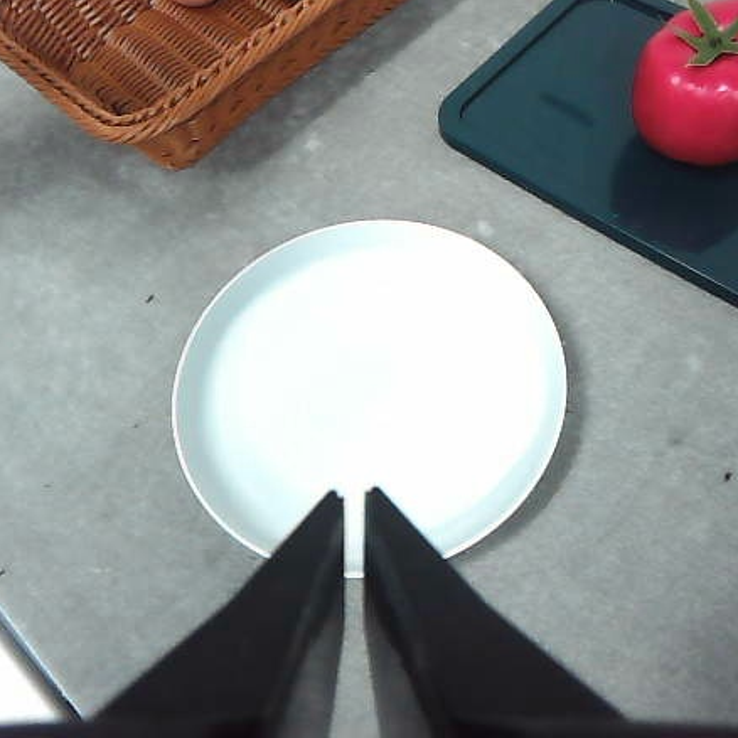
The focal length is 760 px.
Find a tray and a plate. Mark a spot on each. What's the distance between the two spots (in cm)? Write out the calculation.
Tray: at (674, 167), depth ≈ 40.6 cm
Plate: at (368, 381), depth ≈ 37.1 cm
Difference across the image ≈ 19.8 cm
Depth difference = 40.6 − 37.1 = 3.5 cm
Straight-line distance = √(difference across the image² + depth difference²) = √(19.8² + 3.5²) = 20.1 cm
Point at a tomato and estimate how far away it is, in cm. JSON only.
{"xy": [720, 78], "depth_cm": 35.3}
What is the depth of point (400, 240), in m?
0.40
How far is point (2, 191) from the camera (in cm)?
48.8
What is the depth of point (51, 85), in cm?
43.3
